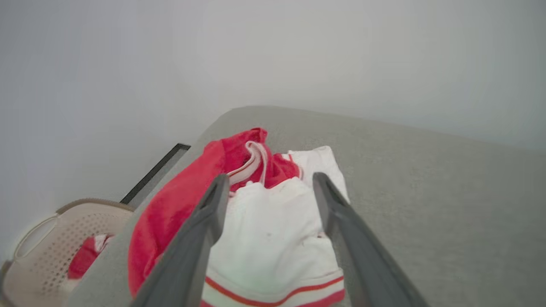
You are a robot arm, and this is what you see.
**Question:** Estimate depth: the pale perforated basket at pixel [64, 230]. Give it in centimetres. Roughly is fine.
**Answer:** About 55cm.

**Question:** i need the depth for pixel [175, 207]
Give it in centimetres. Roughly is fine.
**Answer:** About 19cm.

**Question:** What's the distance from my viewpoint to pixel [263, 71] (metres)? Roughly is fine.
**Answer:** About 0.57m.

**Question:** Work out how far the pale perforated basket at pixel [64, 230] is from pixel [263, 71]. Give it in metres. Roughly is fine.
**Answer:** About 0.68m.

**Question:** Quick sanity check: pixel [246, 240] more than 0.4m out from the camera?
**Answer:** No.

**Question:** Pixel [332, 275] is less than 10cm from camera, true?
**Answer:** No.

